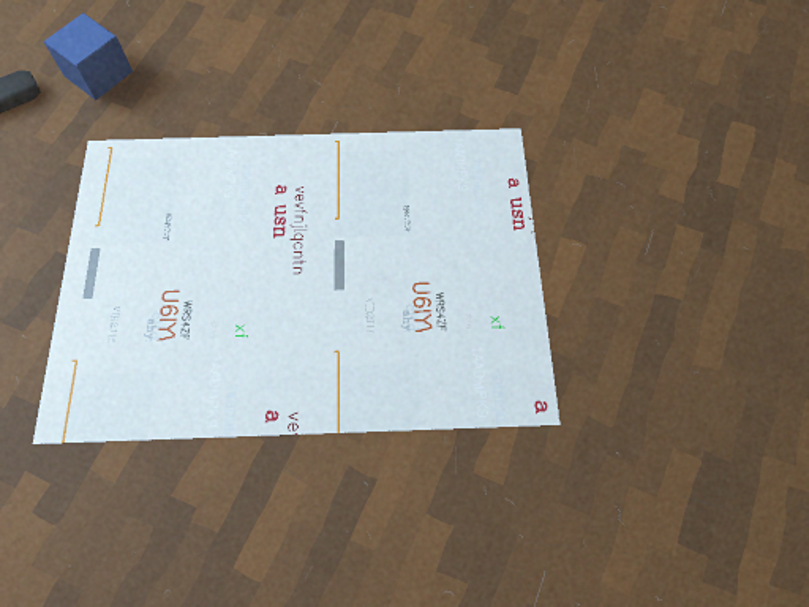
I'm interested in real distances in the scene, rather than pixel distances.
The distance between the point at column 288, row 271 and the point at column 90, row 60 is 201 millimetres.
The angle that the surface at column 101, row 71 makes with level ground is 90°.
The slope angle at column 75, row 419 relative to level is 0°.
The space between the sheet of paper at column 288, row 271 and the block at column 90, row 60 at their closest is 35 millimetres.
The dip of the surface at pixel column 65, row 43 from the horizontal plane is 1°.
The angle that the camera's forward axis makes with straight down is 25°.
